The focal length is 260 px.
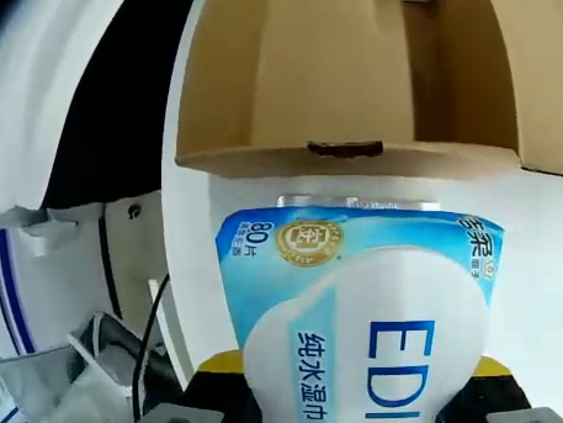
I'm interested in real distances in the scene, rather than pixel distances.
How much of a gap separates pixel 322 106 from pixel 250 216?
0.128 metres

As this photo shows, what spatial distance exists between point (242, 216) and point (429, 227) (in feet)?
0.201

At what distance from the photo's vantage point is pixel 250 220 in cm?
8.7

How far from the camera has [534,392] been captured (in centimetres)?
13.2

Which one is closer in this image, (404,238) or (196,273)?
(404,238)

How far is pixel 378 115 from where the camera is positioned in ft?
0.558

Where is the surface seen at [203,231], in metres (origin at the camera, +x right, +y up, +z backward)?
(-0.068, -0.015, -0.218)

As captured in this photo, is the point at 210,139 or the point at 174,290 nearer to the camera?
the point at 210,139

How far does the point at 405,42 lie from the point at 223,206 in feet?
0.654

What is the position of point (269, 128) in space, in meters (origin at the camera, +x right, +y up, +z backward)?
(-0.011, 0.063, -0.192)

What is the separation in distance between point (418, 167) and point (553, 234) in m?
0.171

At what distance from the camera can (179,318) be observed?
234mm

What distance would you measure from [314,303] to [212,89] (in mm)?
127

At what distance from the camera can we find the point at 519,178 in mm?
142

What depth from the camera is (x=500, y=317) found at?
0.491ft

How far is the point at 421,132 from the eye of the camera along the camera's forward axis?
161 mm

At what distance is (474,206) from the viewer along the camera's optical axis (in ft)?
0.510

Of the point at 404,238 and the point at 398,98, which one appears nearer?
the point at 404,238

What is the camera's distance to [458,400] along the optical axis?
50mm

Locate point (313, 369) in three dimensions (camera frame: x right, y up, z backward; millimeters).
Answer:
(7, -44, -64)
